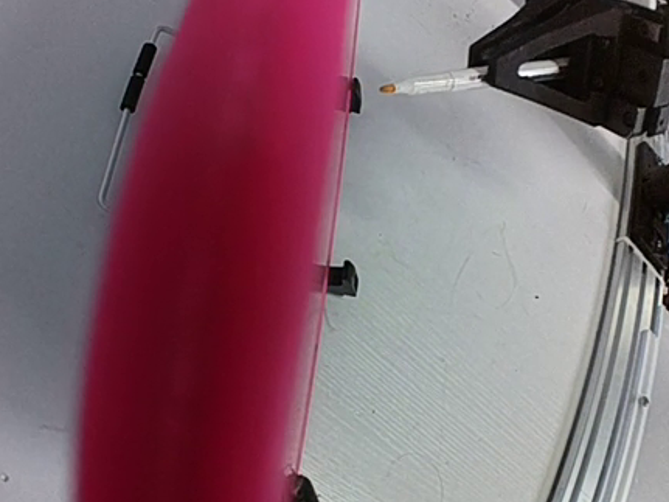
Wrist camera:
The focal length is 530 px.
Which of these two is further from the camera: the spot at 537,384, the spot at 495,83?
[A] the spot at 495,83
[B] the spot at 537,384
[B] the spot at 537,384

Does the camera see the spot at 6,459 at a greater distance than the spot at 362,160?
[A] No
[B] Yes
[A] No

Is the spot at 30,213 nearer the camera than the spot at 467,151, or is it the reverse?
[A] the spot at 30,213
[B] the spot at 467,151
[A] the spot at 30,213

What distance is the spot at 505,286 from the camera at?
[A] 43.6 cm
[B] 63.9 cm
[A] 43.6 cm

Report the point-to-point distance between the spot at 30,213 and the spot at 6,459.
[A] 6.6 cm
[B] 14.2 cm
[B] 14.2 cm

